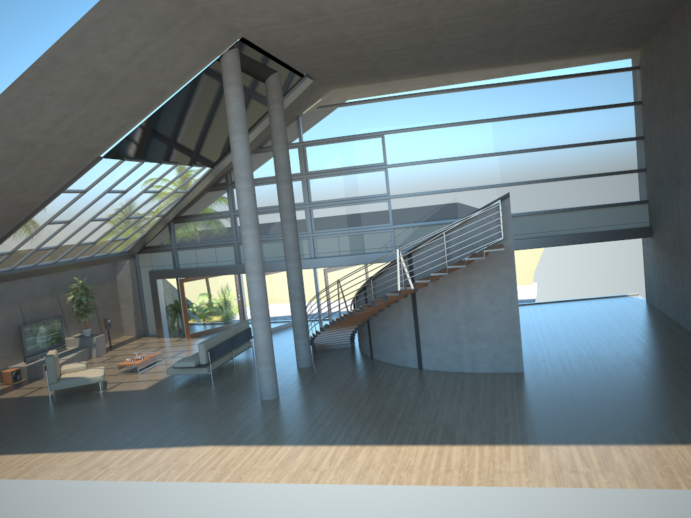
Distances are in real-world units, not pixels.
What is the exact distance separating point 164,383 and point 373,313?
5247 millimetres

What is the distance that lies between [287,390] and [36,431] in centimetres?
492

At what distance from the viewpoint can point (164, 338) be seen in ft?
65.1

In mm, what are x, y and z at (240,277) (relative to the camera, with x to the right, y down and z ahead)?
(-3310, 585, 18875)

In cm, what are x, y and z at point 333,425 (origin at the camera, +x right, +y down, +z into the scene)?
(-20, 285, 1024)

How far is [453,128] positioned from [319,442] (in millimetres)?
10666

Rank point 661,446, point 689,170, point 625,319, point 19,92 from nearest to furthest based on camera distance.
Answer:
point 661,446, point 19,92, point 689,170, point 625,319

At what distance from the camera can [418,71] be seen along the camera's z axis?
1616 centimetres

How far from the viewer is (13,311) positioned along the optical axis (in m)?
16.5

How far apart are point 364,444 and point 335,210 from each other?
9.63 meters

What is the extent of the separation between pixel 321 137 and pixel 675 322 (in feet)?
35.1

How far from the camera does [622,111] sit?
16744 millimetres

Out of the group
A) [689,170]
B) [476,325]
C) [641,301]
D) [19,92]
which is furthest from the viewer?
[641,301]

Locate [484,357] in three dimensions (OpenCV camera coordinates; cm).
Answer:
(286, 203, 1227)

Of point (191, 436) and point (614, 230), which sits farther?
point (614, 230)

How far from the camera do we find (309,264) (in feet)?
58.7

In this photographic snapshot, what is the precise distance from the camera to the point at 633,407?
9.65 m

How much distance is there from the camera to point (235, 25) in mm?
10724

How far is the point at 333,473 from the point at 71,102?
7.29 metres

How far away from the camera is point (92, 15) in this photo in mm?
8291

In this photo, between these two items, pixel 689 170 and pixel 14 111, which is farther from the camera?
pixel 689 170

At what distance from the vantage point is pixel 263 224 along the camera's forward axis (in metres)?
18.5

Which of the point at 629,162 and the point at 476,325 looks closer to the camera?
the point at 476,325
